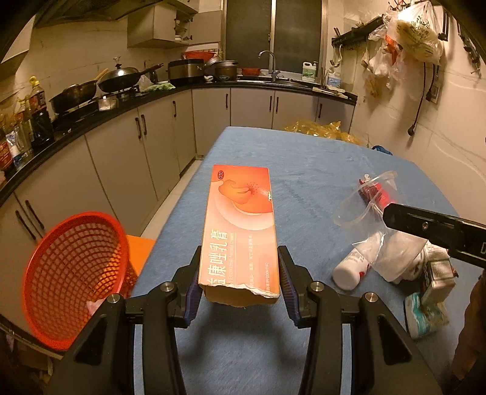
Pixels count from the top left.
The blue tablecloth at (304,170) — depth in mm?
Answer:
Roughly 326 millimeters from the viewpoint.
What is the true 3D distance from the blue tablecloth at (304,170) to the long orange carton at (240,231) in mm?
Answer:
About 254 millimeters, straight-line.
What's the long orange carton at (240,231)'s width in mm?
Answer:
Roughly 45 millimeters.
